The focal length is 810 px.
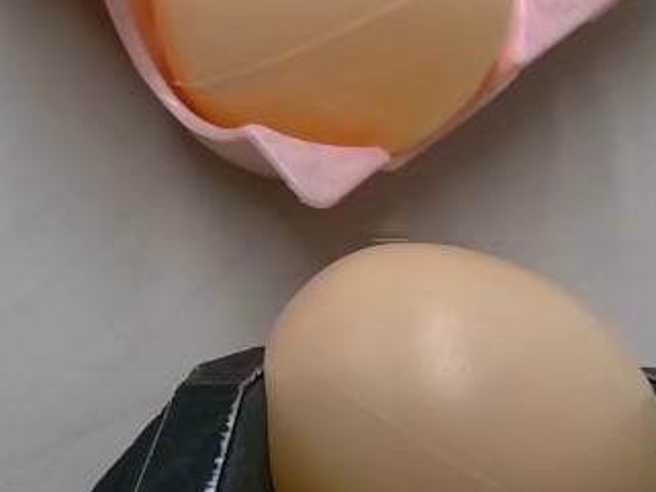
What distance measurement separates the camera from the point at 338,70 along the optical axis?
8.4 cm

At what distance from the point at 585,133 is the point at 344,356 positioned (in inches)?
2.81

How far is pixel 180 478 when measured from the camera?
0.220 feet

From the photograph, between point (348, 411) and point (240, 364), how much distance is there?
0.82 inches

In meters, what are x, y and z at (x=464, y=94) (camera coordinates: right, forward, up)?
(0.015, 0.092, 0.017)

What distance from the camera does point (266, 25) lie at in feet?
0.276

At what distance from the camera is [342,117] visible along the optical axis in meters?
0.085

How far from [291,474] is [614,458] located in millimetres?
31

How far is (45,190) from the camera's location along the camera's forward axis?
106mm

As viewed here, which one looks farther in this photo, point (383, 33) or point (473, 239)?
point (473, 239)

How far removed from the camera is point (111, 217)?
0.348 feet

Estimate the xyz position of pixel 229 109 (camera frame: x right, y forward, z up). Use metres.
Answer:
(-0.010, 0.089, 0.014)

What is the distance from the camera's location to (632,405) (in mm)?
77

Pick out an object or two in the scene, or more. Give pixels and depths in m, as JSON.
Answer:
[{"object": "egg", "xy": [462, 431], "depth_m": 0.071}]

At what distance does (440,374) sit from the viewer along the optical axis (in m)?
0.073

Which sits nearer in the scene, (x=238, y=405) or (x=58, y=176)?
(x=238, y=405)
